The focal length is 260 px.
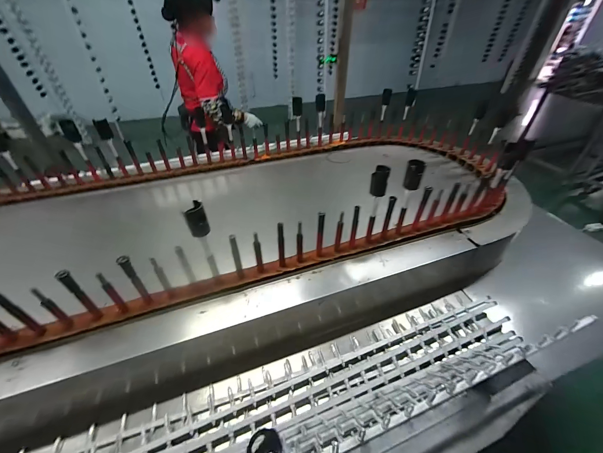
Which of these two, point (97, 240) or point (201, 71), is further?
point (201, 71)

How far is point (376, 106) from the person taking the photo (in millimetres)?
1259

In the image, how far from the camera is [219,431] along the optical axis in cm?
57.9

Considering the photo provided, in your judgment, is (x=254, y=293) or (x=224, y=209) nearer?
(x=254, y=293)

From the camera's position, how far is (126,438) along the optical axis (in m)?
0.57

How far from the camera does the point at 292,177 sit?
129.8cm

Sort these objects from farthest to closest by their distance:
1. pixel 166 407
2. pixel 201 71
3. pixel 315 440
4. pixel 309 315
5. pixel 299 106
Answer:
pixel 201 71
pixel 299 106
pixel 309 315
pixel 166 407
pixel 315 440

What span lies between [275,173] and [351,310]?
0.74m

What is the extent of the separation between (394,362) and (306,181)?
0.88 meters

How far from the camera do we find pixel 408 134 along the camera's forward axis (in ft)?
4.30

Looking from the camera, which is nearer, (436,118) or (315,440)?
(315,440)

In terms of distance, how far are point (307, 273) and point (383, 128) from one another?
0.96m

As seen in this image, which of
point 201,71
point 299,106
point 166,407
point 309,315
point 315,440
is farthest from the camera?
point 201,71

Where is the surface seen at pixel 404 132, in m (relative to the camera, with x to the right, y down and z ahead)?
(0.510, -0.466, 1.316)

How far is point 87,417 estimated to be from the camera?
630mm

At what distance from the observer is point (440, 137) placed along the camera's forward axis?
126.6 cm

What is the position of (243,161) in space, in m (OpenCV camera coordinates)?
(-0.260, -0.289, 1.183)

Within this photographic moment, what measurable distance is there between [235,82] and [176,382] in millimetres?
2408

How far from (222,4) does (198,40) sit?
720 mm

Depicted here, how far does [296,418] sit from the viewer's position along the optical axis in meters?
0.58

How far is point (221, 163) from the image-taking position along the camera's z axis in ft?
3.80

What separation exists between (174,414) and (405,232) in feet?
2.46

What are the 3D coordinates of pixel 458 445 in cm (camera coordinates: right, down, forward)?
(35.3, 49.1, 59.5)
